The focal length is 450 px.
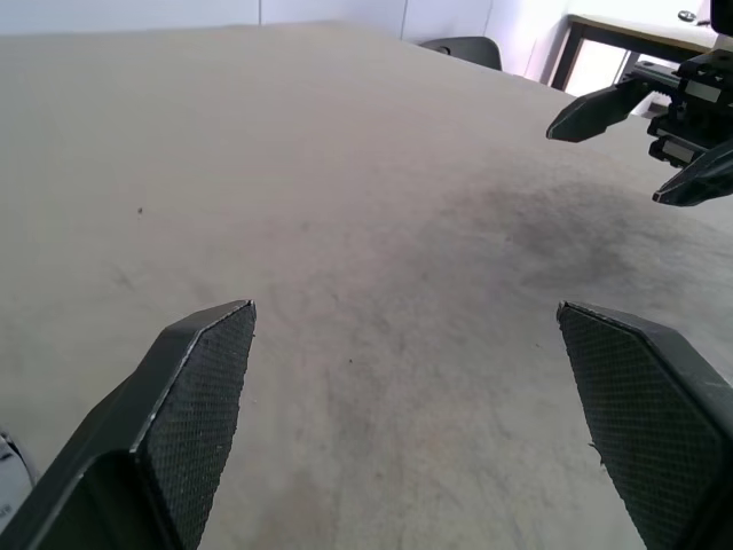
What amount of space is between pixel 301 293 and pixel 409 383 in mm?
74

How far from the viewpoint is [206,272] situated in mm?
239

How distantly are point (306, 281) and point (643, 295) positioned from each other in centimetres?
20.1

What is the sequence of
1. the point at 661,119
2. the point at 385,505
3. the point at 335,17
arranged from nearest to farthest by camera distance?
the point at 385,505 → the point at 661,119 → the point at 335,17

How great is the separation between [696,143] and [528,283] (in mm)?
127

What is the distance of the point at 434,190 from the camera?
1.145 feet

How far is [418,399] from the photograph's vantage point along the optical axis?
0.189 metres

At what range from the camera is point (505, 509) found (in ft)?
0.512

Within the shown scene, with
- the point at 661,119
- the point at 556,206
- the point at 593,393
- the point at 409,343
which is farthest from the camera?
the point at 556,206

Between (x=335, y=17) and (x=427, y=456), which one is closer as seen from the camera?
(x=427, y=456)

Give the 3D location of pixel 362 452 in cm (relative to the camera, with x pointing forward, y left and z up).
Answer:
(16.7, 0.3, -6.3)

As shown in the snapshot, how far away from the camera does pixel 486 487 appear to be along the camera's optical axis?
162 millimetres

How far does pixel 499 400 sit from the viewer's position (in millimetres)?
194

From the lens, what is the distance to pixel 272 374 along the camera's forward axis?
191mm

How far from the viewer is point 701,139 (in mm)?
261

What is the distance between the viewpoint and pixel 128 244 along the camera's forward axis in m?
0.250

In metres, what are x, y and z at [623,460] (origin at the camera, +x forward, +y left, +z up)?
(0.079, -0.044, -0.031)

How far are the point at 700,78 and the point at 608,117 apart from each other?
0.047m

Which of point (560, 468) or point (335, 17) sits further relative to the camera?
point (335, 17)

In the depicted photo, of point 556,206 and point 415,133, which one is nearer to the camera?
point 556,206

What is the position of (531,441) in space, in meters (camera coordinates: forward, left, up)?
(0.180, -0.063, -0.064)

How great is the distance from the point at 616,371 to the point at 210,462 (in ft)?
0.240

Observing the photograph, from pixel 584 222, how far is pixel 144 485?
34.6 cm
